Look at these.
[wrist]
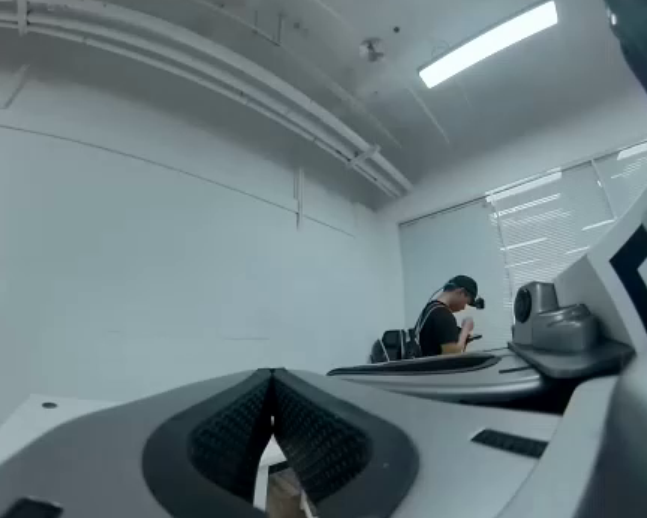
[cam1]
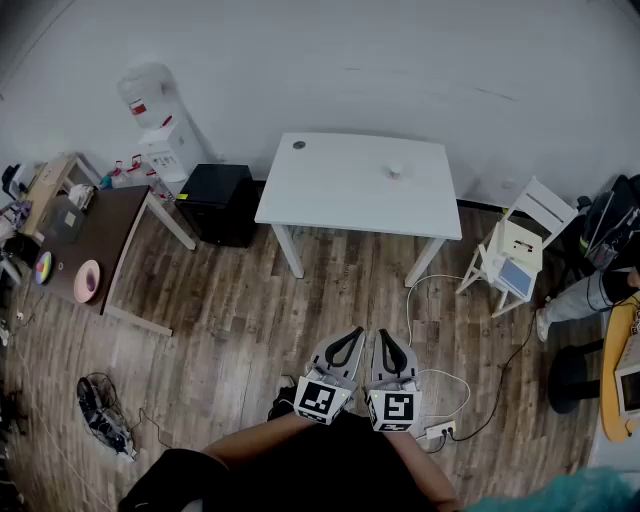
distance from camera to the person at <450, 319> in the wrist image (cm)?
133 centimeters.
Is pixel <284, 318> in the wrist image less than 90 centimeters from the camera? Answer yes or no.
No.
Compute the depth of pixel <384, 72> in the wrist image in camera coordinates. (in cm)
201 centimeters.
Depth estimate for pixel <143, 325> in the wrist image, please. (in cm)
93 centimeters.
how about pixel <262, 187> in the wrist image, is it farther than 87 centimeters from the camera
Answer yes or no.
Yes.
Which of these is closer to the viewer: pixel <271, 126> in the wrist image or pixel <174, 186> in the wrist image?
Pixel <174, 186> in the wrist image.
